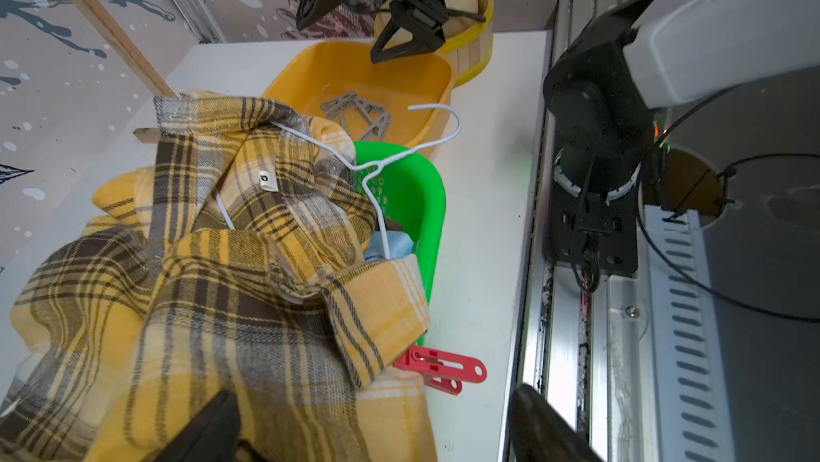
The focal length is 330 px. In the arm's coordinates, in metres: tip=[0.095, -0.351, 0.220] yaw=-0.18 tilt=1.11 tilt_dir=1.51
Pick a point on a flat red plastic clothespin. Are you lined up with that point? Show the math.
Flat red plastic clothespin: pixel (444, 369)
Where the gripper would land if lowered straight down: (404, 427)
Gap right in the picture ≈ 0.020 m
Gap up in the picture ≈ 0.027 m
Picture right, in the arm's axes = (cos(yaw), sin(yaw)) = (cos(-0.18), sin(-0.18)) = (0.984, -0.179)
Picture up, in the arm's axes = (-sin(yaw), cos(yaw)) = (0.179, 0.984)
Move = gap right * picture right + gap up * picture up = 0.020 * (0.984, -0.179) + 0.027 * (0.179, 0.984) = (0.025, 0.023) m
New position = tip + move = (0.095, -0.351) + (0.025, 0.023) = (0.120, -0.328) m
Distance to move = sqrt(0.025^2 + 0.023^2) = 0.034 m
Lined up (within 0.02 m)? 0.034 >= 0.02, so no
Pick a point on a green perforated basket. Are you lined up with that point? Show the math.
Green perforated basket: pixel (412, 190)
Where the gripper would land if lowered straight down: (404, 427)
Gap right in the picture ≈ 0.012 m
Gap up in the picture ≈ 0.166 m
Picture right, in the arm's axes = (cos(yaw), sin(yaw)) = (cos(-0.18), sin(-0.18)) = (0.984, -0.179)
Picture up, in the arm's axes = (-sin(yaw), cos(yaw)) = (0.179, 0.984)
Move = gap right * picture right + gap up * picture up = 0.012 * (0.984, -0.179) + 0.166 * (0.179, 0.984) = (0.042, 0.161) m
New position = tip + move = (0.095, -0.351) + (0.042, 0.161) = (0.137, -0.190) m
Distance to move = sqrt(0.042^2 + 0.161^2) = 0.166 m
Lined up (within 0.02 m)? 0.166 >= 0.02, so no
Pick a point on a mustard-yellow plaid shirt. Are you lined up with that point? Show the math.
Mustard-yellow plaid shirt: pixel (228, 281)
Where the gripper would land if lowered straight down: (404, 427)
Gap right in the picture ≈ -0.083 m
Gap up in the picture ≈ 0.060 m
Picture right, in the arm's axes = (cos(yaw), sin(yaw)) = (cos(-0.18), sin(-0.18)) = (0.984, -0.179)
Picture up, in the arm's axes = (-sin(yaw), cos(yaw)) = (0.179, 0.984)
Move = gap right * picture right + gap up * picture up = -0.083 * (0.984, -0.179) + 0.060 * (0.179, 0.984) = (-0.071, 0.074) m
New position = tip + move = (0.095, -0.351) + (-0.071, 0.074) = (0.024, -0.277) m
Distance to move = sqrt((-0.071)^2 + 0.074^2) = 0.103 m
Lined up (within 0.02 m)? 0.103 >= 0.02, so no
